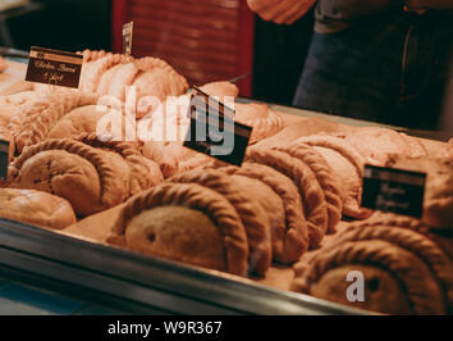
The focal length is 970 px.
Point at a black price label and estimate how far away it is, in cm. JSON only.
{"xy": [215, 130], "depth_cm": 129.9}
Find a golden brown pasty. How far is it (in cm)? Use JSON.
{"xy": [184, 227], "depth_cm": 118.6}
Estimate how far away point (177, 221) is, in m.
1.193
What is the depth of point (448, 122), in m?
1.923
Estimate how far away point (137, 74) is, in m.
1.709
